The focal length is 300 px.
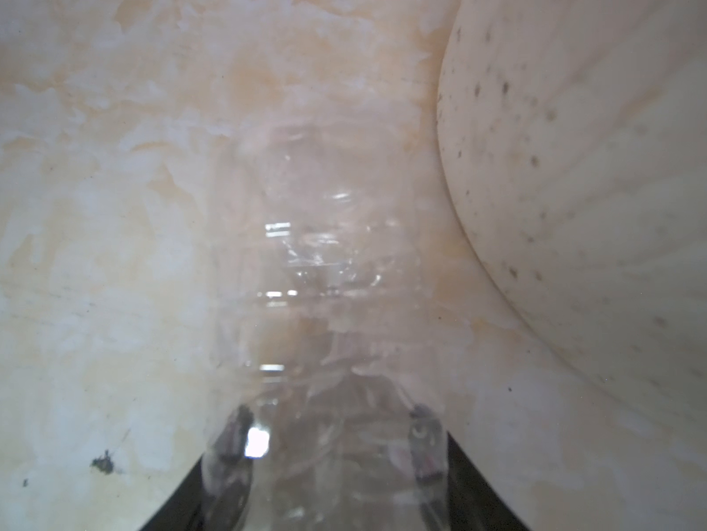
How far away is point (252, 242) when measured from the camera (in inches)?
4.43

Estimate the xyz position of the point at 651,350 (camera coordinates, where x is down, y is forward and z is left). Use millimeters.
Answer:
(17, 72, -66)

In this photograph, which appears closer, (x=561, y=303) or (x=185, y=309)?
(x=561, y=303)

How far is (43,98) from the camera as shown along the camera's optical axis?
12.0 centimetres

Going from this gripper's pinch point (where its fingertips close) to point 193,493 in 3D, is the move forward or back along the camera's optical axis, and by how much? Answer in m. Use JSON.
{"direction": "back", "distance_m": 0.034}

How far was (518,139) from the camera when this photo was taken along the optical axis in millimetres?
74

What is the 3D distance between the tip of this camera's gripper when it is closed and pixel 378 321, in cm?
3.5

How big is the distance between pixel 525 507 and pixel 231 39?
20.7 cm

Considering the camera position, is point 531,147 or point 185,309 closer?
point 531,147

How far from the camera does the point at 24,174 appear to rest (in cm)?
11.4

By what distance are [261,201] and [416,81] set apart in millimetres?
84

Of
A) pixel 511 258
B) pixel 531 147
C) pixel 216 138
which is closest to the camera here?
pixel 531 147

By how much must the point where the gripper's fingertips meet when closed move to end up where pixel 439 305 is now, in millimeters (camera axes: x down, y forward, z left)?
(-33, 18, -40)

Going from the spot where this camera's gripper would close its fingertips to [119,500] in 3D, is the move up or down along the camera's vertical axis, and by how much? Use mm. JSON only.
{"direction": "down", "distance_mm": 27}

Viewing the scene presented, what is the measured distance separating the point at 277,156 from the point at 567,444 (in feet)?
0.470

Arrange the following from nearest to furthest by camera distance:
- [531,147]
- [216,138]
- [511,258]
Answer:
[531,147] → [511,258] → [216,138]

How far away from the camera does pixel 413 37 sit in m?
0.135

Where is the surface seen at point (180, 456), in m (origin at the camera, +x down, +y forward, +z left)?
(0.061, 0.100, 0.059)

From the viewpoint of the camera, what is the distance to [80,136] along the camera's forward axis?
11.8cm

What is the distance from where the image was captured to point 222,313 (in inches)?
4.27

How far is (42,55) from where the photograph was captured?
124mm

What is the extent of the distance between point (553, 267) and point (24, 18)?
24.3 centimetres

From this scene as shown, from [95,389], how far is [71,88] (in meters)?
0.123

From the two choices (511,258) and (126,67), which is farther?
(126,67)

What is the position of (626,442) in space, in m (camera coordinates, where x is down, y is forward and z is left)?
(0.055, 0.110, -0.091)

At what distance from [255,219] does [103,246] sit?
0.061 meters

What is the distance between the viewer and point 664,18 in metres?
0.041
